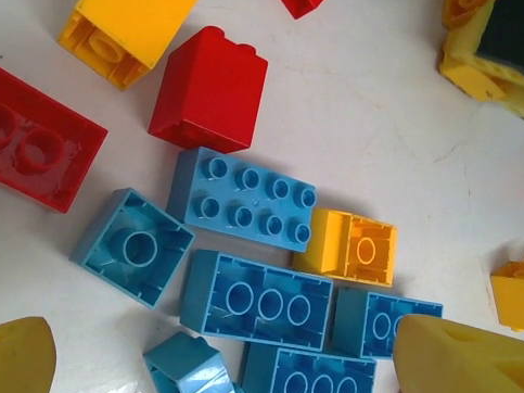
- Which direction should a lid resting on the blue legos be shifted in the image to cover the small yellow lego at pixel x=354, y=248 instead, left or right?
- Right
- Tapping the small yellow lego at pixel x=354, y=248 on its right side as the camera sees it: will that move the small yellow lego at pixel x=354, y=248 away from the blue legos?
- No
